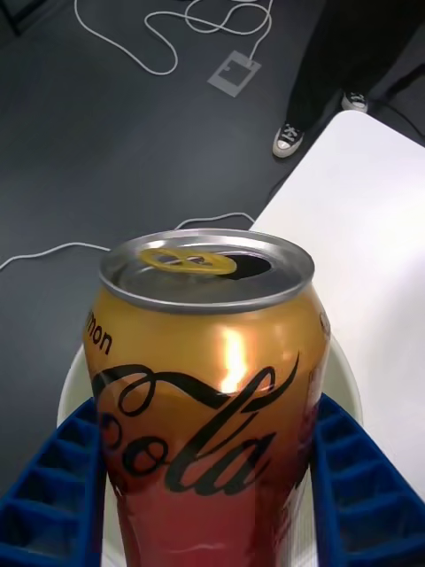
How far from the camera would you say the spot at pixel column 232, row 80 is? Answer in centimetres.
Approximately 159.9 cm

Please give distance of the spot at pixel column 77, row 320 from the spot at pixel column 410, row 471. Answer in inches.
Approximately 45.2 in

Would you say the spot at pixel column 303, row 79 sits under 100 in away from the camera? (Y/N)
Y

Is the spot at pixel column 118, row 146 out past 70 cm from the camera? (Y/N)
Y

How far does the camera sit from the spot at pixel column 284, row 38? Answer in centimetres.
Approximately 166.0 cm

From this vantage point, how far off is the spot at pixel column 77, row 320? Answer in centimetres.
Approximately 130.2 cm

